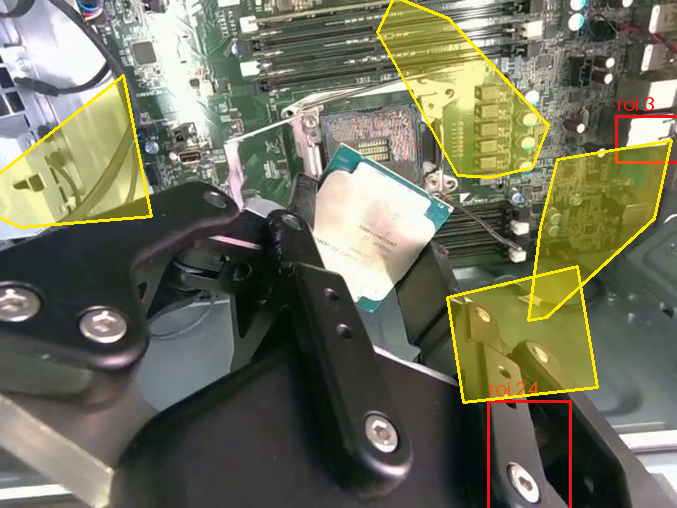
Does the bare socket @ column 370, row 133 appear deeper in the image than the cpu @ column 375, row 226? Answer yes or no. Yes
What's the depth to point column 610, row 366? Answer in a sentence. I'd say 207 mm.
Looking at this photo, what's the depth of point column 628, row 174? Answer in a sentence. The camera is 259 mm from point column 628, row 174.
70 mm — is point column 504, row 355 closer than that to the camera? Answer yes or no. No
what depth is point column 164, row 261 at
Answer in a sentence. That's 87 mm.
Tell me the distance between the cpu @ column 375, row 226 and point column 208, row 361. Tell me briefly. Straight line: 157 mm.
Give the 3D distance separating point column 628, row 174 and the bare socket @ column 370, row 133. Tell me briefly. approx 164 mm
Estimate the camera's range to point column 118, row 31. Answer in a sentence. I'd estimate 228 mm.
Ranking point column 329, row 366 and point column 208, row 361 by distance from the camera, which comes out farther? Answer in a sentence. My answer is point column 208, row 361.
